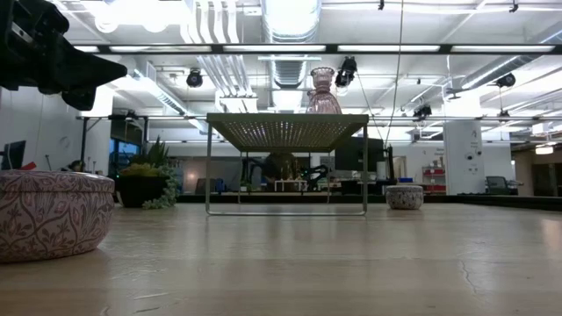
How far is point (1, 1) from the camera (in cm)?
27.8
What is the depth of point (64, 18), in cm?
38.9
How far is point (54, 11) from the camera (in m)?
0.37
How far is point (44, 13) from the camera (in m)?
0.36
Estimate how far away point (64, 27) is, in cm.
39.4
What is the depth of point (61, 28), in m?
0.39
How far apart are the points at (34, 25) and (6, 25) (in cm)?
8.9
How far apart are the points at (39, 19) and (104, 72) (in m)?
0.10
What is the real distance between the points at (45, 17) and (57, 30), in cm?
2.7
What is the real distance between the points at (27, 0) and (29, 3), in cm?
0.5
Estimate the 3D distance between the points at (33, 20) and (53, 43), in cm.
4.8
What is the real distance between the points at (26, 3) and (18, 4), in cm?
8.1
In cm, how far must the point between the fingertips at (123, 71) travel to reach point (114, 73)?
1.2
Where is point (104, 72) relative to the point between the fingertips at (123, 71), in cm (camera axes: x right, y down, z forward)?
-1.7, 0.6, -1.5
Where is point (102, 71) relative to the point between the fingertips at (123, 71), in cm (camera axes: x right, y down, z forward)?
-1.8, 0.5, -1.5
